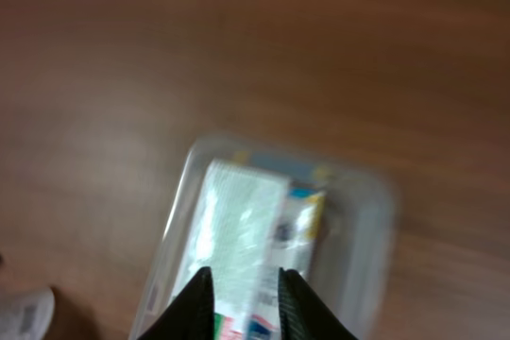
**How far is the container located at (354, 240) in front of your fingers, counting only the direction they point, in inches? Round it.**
6

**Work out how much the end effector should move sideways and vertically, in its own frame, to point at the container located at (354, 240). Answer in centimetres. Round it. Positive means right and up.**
(9, -10)

